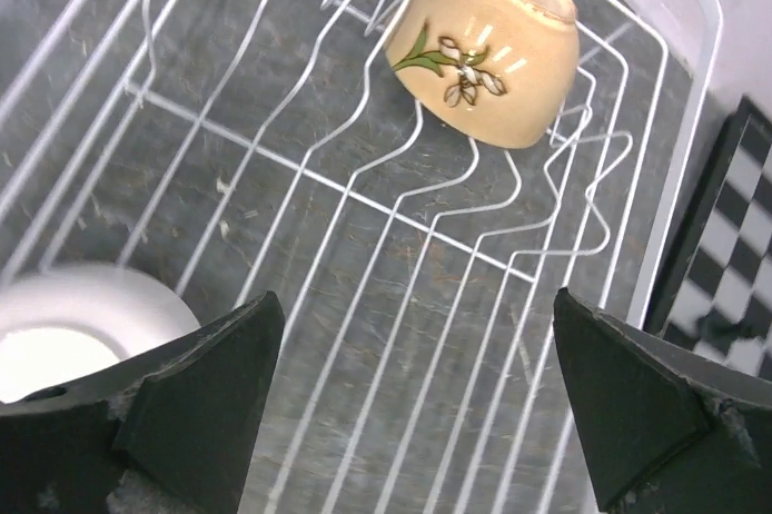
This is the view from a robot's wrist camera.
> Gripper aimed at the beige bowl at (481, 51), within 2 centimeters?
No.
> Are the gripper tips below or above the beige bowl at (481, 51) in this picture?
Below.
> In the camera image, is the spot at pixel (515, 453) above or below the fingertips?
Below.
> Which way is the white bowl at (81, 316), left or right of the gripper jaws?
Left.
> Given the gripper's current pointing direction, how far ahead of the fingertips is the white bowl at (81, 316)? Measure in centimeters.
1.9 centimeters.
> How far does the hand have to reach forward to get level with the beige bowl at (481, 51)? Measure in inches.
5.6 inches.
